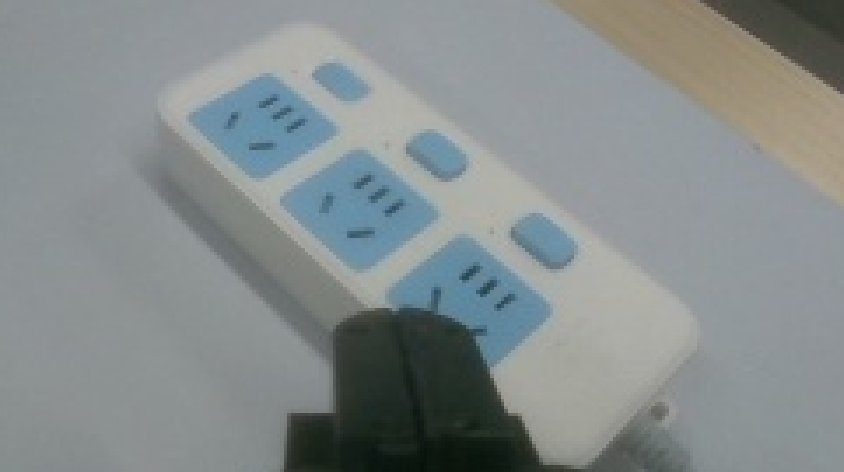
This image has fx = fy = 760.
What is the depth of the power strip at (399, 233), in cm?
22.7
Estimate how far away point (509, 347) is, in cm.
20.0
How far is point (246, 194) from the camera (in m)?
0.219
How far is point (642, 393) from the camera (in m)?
0.197
